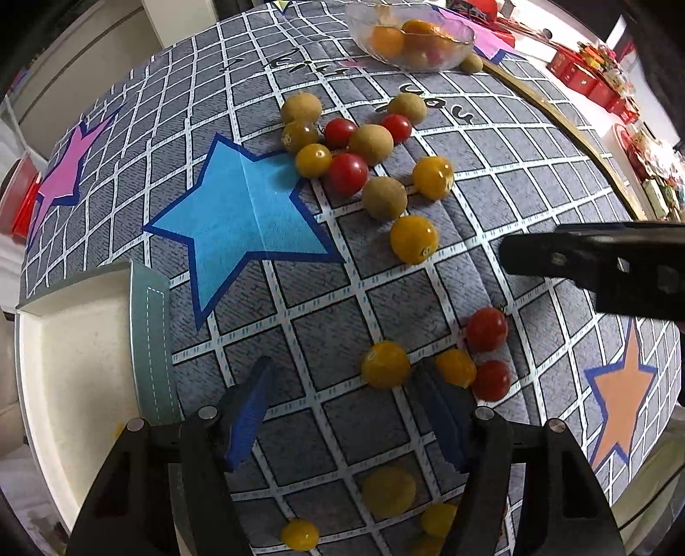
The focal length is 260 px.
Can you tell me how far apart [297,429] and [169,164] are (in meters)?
0.204

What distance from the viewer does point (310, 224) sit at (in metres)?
0.140

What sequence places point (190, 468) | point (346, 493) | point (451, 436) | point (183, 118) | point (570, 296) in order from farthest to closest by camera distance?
point (183, 118) → point (570, 296) → point (346, 493) → point (451, 436) → point (190, 468)

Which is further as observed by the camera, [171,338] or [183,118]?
[183,118]

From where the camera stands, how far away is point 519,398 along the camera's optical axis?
4.66 inches

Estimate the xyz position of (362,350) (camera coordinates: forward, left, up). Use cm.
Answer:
(12.6, -0.9, -2.8)

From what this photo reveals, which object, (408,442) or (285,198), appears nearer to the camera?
(408,442)

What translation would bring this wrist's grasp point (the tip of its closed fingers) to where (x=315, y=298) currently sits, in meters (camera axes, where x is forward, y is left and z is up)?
(0.001, 0.014, 0.031)

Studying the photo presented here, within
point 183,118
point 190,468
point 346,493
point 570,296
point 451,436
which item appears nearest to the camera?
point 190,468

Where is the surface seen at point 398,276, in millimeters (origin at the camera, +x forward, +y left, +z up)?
(134, -28, 8)

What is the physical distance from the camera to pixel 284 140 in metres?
0.138

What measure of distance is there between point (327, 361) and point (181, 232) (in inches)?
4.68

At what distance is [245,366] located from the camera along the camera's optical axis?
0.124 meters

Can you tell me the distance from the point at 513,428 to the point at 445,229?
11.0 centimetres

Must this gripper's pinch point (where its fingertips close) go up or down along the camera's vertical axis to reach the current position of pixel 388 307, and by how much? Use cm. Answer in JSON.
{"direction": "up", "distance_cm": 2.7}

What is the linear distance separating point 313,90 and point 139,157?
16.0 cm

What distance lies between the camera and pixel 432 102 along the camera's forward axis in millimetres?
166

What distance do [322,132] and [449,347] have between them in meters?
0.151

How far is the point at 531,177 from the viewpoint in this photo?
151mm

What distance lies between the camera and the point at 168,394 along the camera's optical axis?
0.107 meters

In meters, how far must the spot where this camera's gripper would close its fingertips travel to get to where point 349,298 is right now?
0.031

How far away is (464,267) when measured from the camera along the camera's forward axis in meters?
0.135

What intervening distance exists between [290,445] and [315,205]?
129mm

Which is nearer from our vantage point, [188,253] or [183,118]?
[188,253]

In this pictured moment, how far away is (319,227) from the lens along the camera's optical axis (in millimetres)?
139

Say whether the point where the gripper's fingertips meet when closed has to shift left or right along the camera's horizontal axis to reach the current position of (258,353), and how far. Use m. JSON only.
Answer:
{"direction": "left", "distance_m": 0.043}

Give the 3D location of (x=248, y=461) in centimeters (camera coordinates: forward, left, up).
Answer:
(11.2, 5.1, -9.0)
